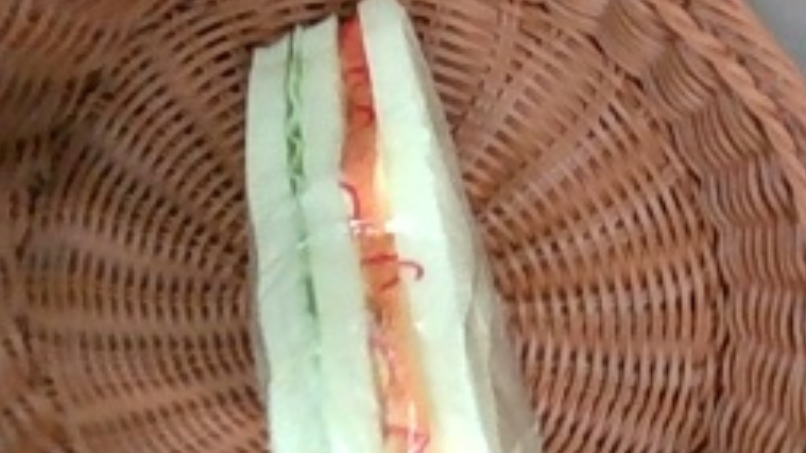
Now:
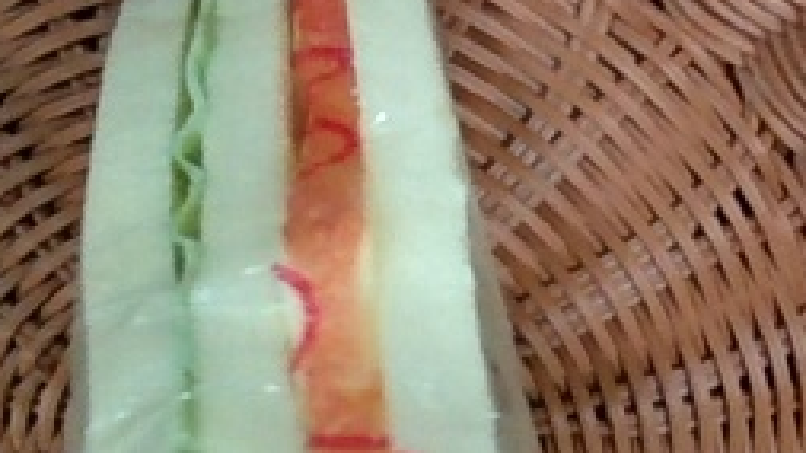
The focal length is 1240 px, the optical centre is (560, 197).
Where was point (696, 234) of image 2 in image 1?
[589, 135]
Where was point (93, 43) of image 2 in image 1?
[236, 87]
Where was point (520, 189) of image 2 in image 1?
[485, 126]
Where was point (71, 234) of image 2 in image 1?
[240, 193]
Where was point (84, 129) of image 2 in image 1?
[238, 134]
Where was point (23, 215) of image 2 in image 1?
[213, 190]
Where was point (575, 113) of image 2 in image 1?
[508, 78]
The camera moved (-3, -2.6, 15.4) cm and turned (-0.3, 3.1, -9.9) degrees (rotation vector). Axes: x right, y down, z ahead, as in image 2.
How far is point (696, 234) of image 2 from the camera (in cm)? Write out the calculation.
In image 1: (589, 135)
Lens distortion: small
With the camera's turn undone = (589, 135) rotated by (0.3, -3.1, 9.9) degrees = (533, 129)
Parallax in x = 533 − 696 = -163 px
Pixels from centre = 533 − 560 = -27 px
Depth = (focal length × move right − pixels from centre × move ahead) ÷ parallax = (1240 × (-3) − (-27) × 15.4) ÷ (-163) = (-3720 − (-415.8)) ÷ (-163) = -3304.2 ÷ (-163) = 20.3 cm
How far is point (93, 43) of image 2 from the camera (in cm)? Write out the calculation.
In image 1: (236, 87)
Lens distortion: small
With the camera's turn undone = (236, 87) rotated by (0.3, -3.1, 9.9) degrees = (188, 18)
Parallax in x = 188 − 93 = 95 px
Pixels from centre = 188 − 560 = -372 px
Depth = (focal length × move right − pixels from centre × move ahead) ÷ parallax = (1240 × (-3) − (-372) × 15.4) ÷ 95 = (-3720 − (-5728.8)) ÷ 95 = 2008.8 ÷ 95 = 21.1 cm
